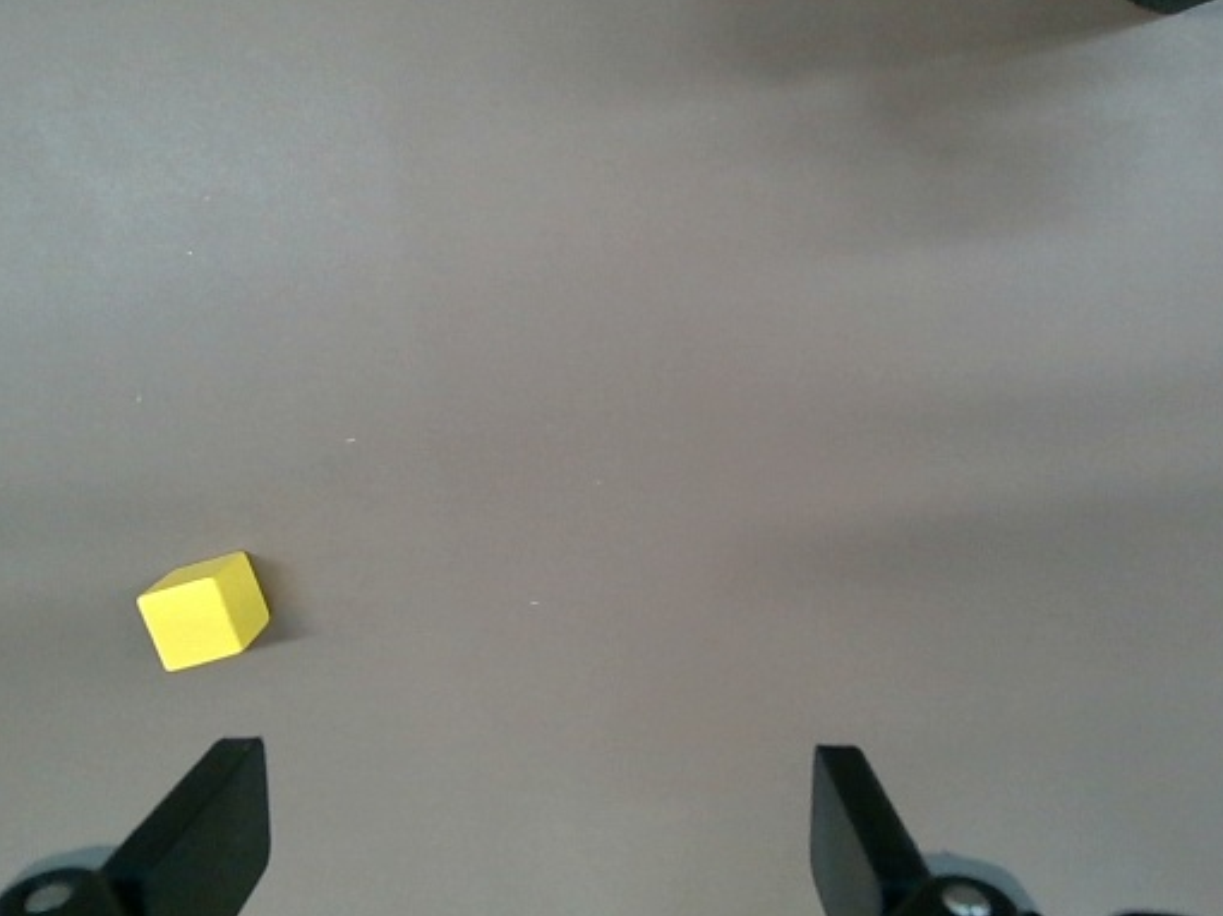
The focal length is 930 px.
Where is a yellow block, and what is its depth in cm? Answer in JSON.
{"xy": [207, 607], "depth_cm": 52.8}
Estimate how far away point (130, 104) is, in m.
0.526
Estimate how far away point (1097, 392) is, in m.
0.554
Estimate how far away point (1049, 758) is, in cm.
60.2
